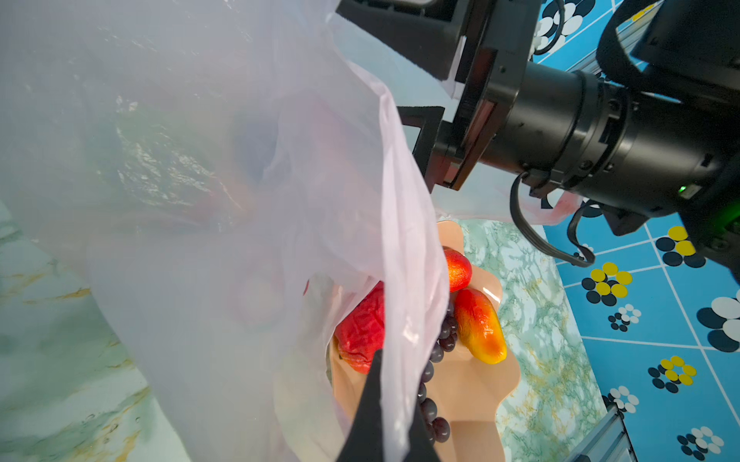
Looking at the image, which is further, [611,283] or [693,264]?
[611,283]

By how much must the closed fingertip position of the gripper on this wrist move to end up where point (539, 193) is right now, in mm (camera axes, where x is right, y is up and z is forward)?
(89, 63, 56)

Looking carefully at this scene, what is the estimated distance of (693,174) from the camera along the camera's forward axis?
11.8 cm

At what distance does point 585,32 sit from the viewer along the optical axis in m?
0.603

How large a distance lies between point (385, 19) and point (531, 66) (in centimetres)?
7.5

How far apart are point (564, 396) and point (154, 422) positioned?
588mm

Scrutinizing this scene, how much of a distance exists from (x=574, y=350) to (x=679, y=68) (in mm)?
611

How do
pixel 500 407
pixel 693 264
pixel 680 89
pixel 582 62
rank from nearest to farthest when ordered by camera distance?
pixel 680 89 → pixel 500 407 → pixel 693 264 → pixel 582 62

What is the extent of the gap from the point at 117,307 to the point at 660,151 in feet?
1.067

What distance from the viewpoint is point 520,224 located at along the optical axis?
6.07 inches

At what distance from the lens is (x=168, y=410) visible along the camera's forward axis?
17.6cm

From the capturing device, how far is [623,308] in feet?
1.927

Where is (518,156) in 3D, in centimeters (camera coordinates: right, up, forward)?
(6.9, 2.8, 13.6)

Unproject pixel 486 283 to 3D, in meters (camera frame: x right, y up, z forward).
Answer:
(0.132, -0.085, 0.341)

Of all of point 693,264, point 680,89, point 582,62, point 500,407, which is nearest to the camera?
point 680,89

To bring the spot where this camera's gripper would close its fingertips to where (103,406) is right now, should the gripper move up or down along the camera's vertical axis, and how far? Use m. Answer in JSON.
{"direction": "down", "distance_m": 0.062}

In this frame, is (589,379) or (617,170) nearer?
(617,170)

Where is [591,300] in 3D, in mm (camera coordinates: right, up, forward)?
(500, -198, 632)

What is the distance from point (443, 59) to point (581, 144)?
7.7 centimetres

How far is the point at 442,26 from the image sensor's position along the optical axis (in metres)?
0.094

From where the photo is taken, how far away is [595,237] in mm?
640

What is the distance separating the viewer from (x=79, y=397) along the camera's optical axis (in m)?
0.159

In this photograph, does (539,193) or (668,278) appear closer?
(539,193)

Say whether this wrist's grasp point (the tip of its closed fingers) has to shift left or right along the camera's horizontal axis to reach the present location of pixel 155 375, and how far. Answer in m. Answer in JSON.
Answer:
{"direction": "left", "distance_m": 0.157}

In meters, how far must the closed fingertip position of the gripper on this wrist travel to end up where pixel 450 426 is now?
0.249

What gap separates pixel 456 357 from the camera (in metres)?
0.323
